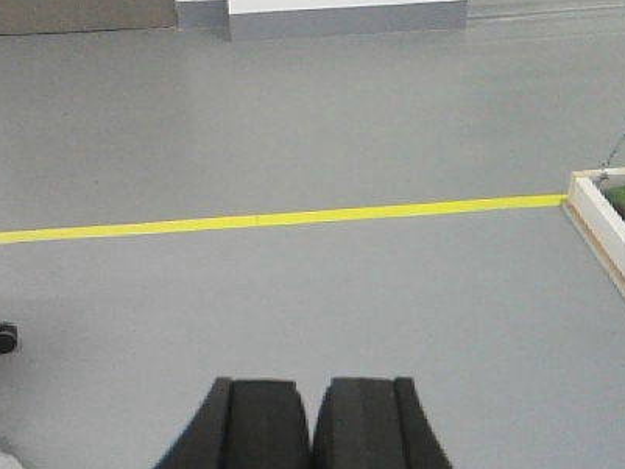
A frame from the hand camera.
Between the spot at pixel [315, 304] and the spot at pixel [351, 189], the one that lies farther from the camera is the spot at pixel [351, 189].
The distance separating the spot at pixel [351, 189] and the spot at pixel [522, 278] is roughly 0.6 m.
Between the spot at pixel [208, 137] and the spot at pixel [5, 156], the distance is 0.6 m.
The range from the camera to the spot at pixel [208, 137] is 2.3 m.
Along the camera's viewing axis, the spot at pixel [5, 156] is 2.3 m out.
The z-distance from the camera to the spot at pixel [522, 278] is 1.6 m.
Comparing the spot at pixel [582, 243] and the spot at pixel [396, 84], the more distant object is the spot at pixel [396, 84].
